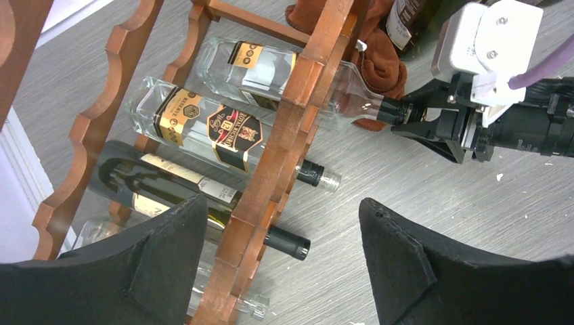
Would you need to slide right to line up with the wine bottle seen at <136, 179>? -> Nope
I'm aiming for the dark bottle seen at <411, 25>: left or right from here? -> Right
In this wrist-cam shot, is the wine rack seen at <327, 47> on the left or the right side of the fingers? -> Right
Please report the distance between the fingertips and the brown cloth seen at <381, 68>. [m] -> 0.292 m
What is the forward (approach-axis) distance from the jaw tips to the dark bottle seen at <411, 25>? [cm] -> 24.1 cm
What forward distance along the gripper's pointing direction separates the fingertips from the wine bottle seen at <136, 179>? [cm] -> 13.1 cm
